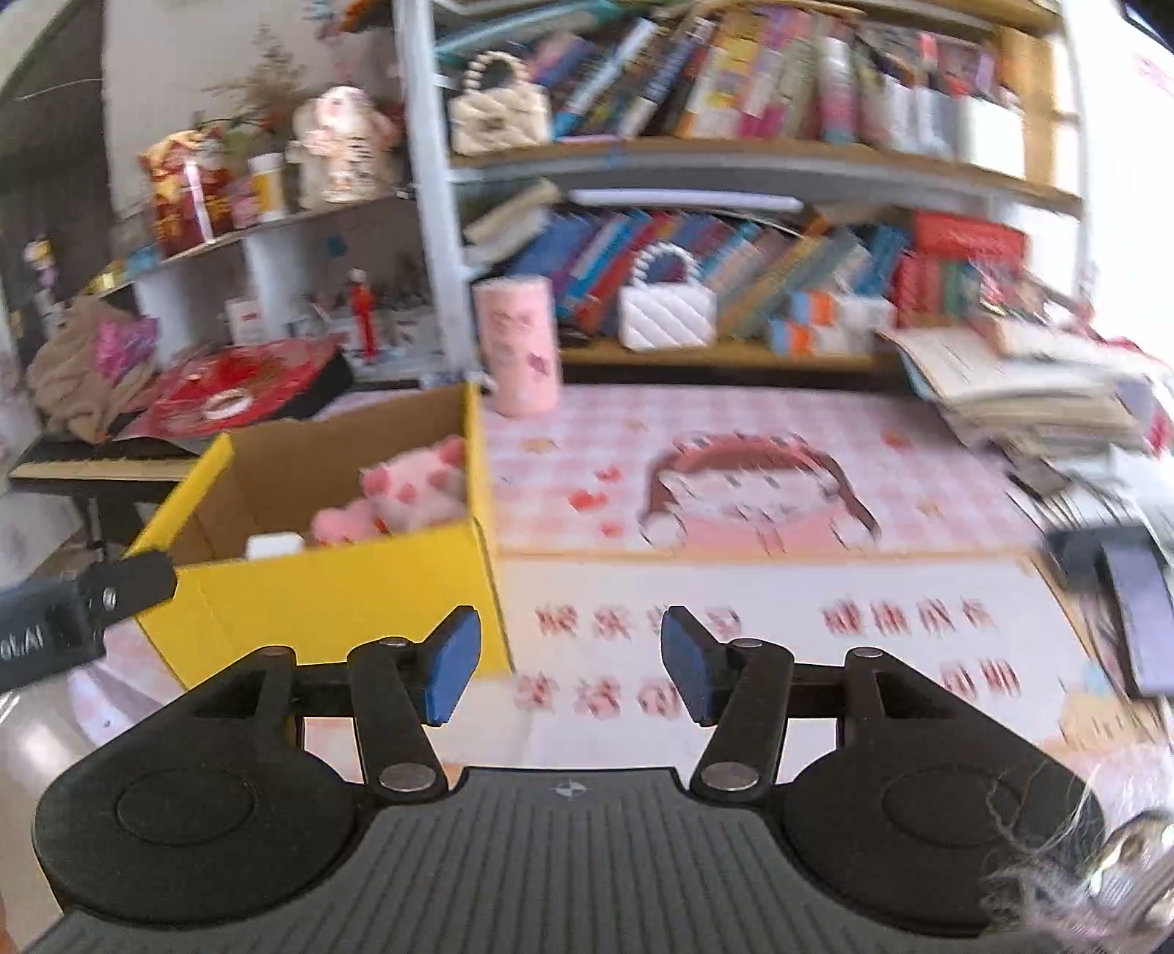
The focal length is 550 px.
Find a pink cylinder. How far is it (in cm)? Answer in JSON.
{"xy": [515, 310], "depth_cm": 61.4}
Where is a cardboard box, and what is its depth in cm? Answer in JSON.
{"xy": [263, 478], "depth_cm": 45.9}
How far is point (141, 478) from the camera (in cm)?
64.9
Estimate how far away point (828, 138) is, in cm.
56.2
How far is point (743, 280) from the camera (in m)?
0.721
